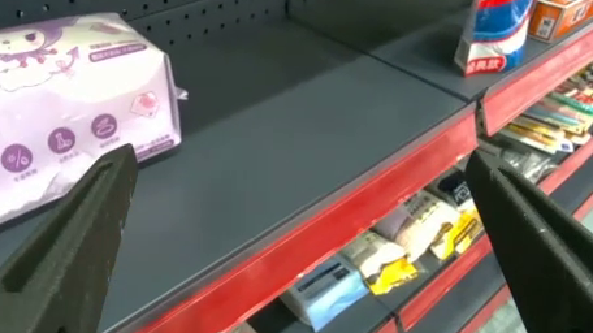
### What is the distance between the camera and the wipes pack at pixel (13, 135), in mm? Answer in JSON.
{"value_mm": 280}

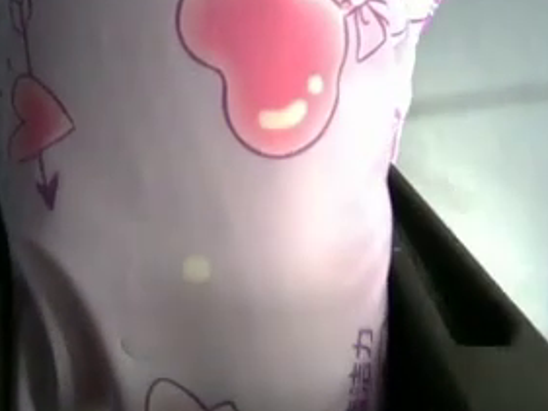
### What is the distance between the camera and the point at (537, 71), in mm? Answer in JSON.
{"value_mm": 213}

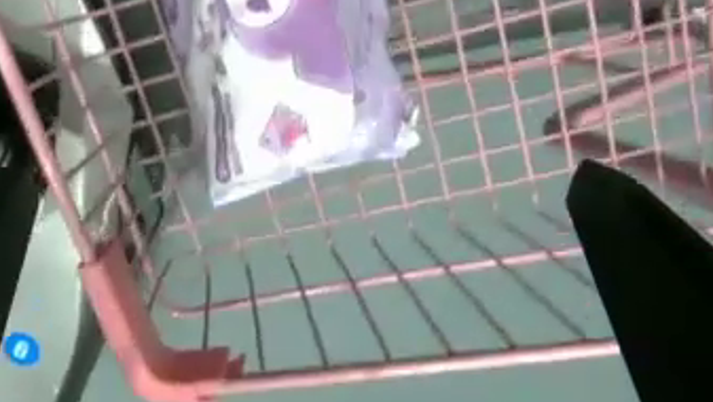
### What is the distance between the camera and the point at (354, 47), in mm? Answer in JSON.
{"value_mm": 277}

